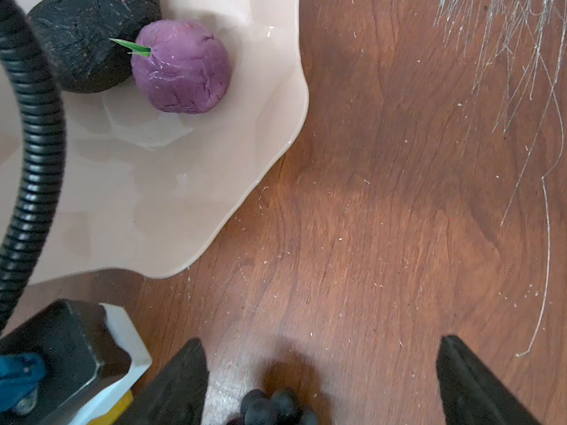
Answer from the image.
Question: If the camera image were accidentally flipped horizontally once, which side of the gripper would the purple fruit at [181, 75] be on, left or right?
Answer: Right.

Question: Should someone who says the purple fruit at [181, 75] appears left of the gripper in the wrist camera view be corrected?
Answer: No.

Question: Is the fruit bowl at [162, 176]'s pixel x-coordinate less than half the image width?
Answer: Yes.

